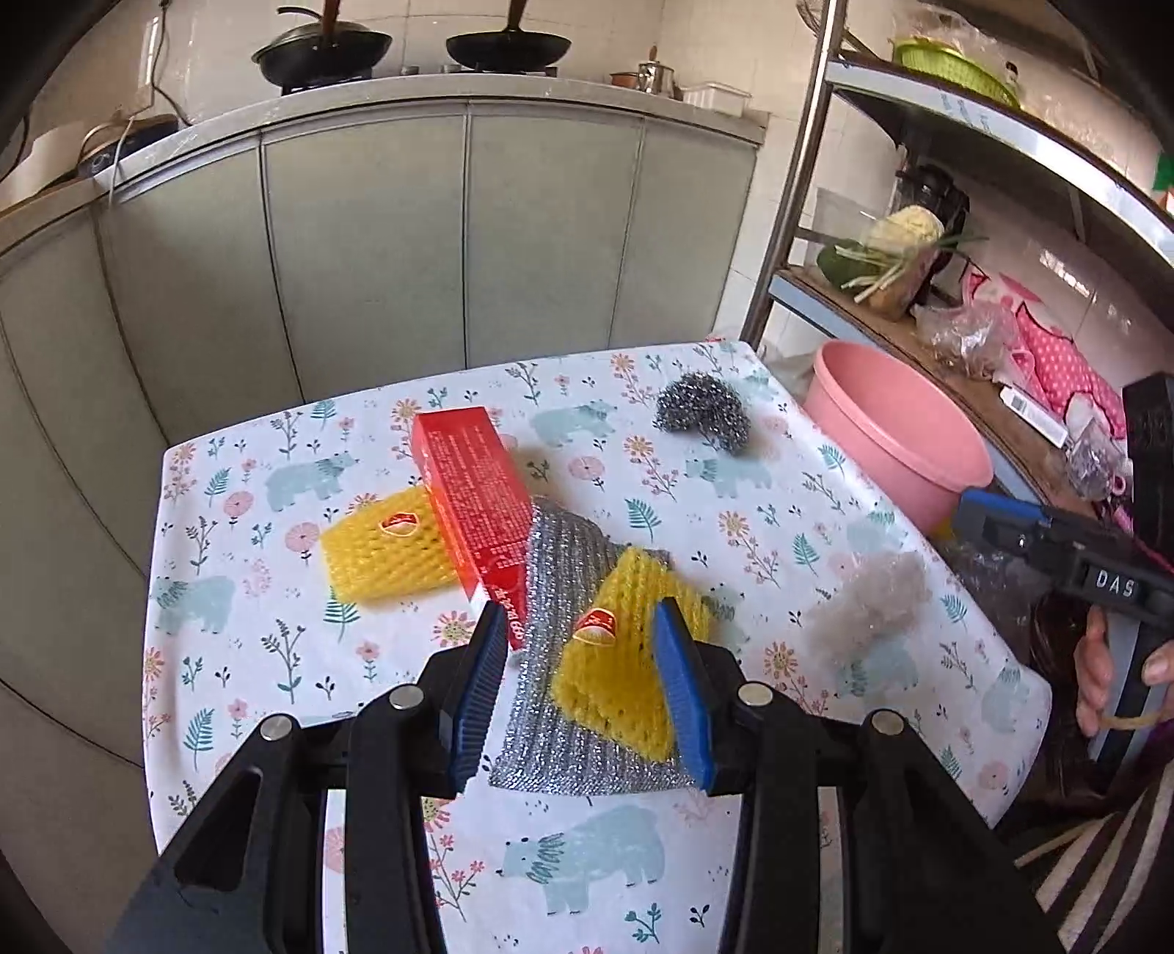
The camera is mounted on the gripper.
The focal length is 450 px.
Q1. Is the red box at (478, 494) over 1 inch wide? Yes or no?
A1. yes

Q2. To get the scourer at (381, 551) to the horizontal middle of the wrist-camera image, which way does it need to be moved sideways?
A2. right

